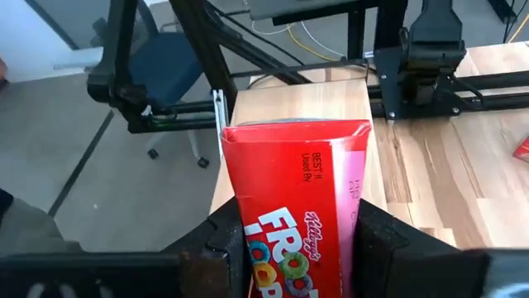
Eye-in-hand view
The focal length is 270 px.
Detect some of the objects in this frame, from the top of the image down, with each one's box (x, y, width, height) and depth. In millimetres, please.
- blue office chair: [129, 0, 80, 168], 1302 mm
- red package: [222, 120, 149, 178], 71 mm

